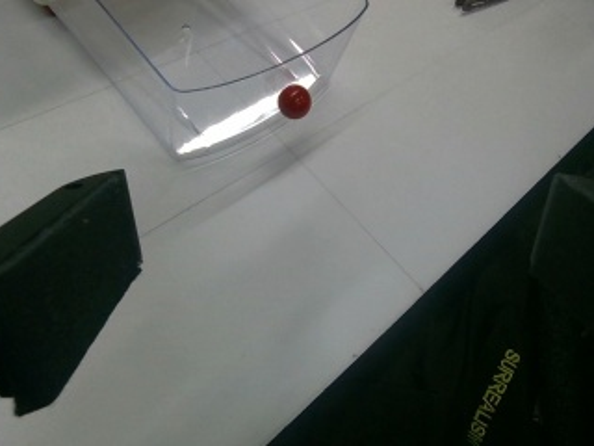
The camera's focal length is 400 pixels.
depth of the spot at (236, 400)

16.5 cm.

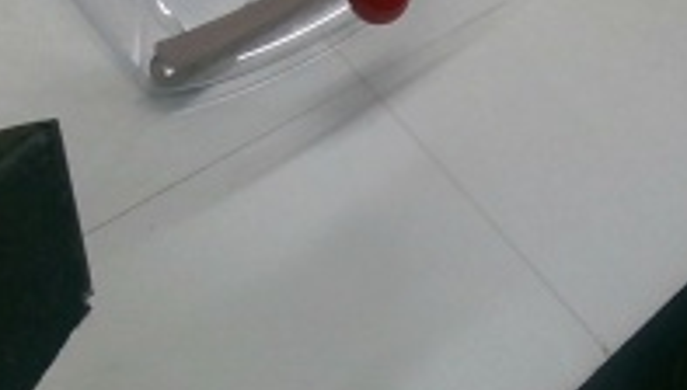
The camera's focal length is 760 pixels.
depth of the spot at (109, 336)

18.1 cm.

